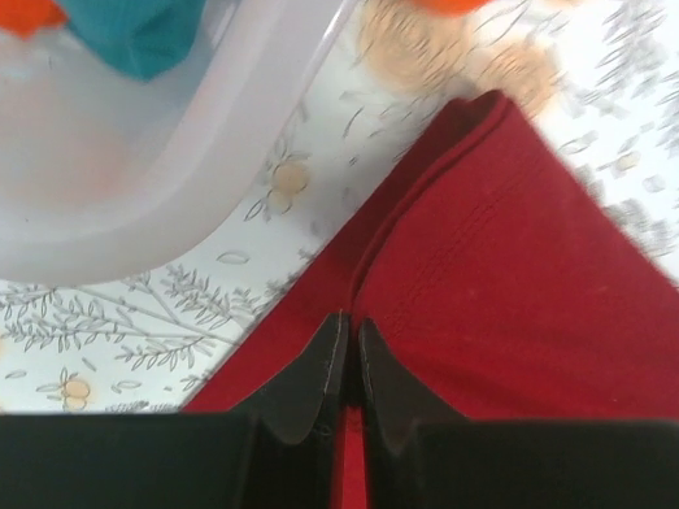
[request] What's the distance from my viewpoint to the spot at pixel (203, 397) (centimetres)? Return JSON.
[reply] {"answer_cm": 22.3}
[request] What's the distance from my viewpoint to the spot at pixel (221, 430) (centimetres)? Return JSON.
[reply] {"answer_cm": 3.3}
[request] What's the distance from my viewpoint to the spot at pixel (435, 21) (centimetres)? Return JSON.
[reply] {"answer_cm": 17.2}
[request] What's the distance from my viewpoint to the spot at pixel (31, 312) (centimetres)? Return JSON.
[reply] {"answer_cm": 20.3}
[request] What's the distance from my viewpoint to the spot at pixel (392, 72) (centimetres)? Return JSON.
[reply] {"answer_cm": 17.7}
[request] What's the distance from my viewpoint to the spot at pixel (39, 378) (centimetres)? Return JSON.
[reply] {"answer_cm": 21.6}
